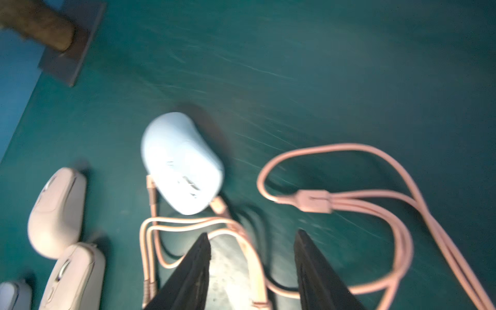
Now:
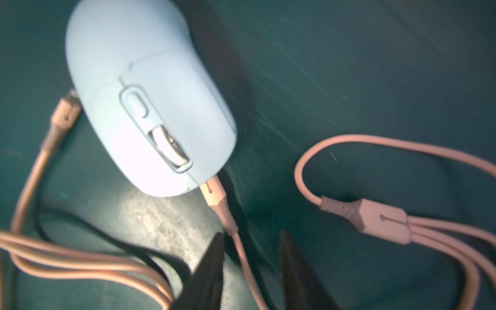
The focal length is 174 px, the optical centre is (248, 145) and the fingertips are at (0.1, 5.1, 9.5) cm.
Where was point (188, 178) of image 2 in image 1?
[201, 200]
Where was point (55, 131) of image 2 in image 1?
[151, 191]
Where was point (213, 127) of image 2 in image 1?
[209, 171]
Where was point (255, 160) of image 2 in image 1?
[239, 183]
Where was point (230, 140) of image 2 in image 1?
[218, 175]
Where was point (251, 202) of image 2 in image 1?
[241, 208]
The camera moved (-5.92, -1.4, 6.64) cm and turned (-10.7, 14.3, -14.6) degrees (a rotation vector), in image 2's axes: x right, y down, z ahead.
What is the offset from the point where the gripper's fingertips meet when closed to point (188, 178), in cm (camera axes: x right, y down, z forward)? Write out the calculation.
Same point in image 1: (201, 200)
Lens distortion: small
Without the rotation = (201, 200) rotated by (10.7, -14.3, 14.6) degrees = (143, 150)
Shift in x = 143 - 188 = -45 px
Pixels from centre = 143 - 248 = -105 px
Depth = (focal length * move right - pixels from centre * move ahead) / shift = (174 * (-5.92) - (-105) * 6.64) / (-45) = (-1030.08 - (-697.2)) / (-45) = -332.88 / (-45) = 7.4 cm
Right of the camera = (x - centre x) * depth / focal length = (188 - 248) * 7.4 / 174 = -2.6 cm
Down from the camera = (y - centre y) * depth / focal length = (178 - 145) * 7.4 / 174 = 1.4 cm
From the fingertips = (right, down, depth) - fingertips = (-2.6, 1.4, 7.4) - (0.1, 5.1, 9.5) = (-2.7, -3.7, -2.1) cm
Would closing now pinch that exact spot? no
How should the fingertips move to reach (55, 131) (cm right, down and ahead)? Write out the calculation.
Same point in image 1: (151, 191)
Lens distortion: small, but non-square pixels can throw off triangulation
Depth: about 10.4 cm
Right of the camera: about -11.6 cm
Down from the camera: about -0.7 cm
From the fingertips = (right, down, depth) - fingertips = (-11.6, -0.7, 10.4) - (0.1, 5.1, 9.5) = (-11.7, -5.8, 0.9) cm
Would closing now pinch that exact spot? no
